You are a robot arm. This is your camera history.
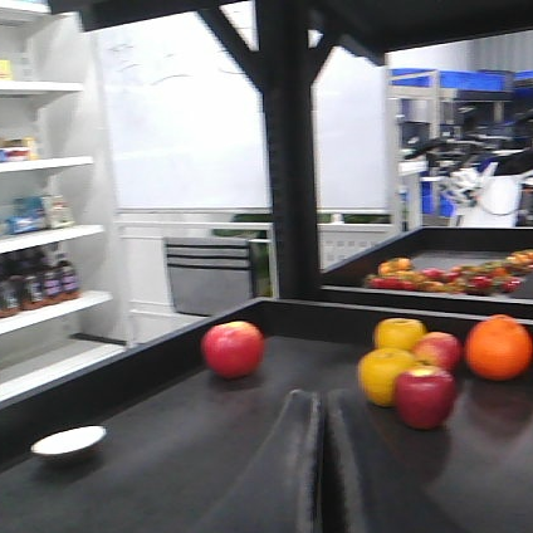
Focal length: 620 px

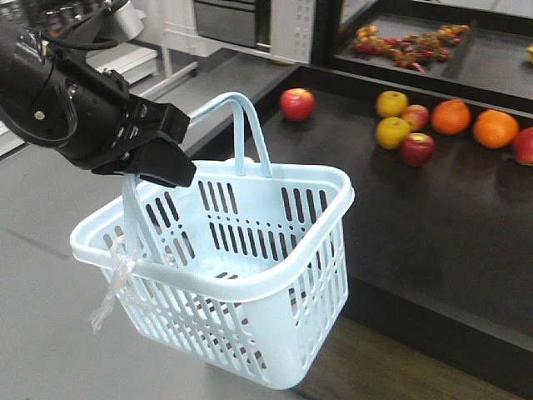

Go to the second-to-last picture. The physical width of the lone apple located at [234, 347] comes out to 0.097 m.
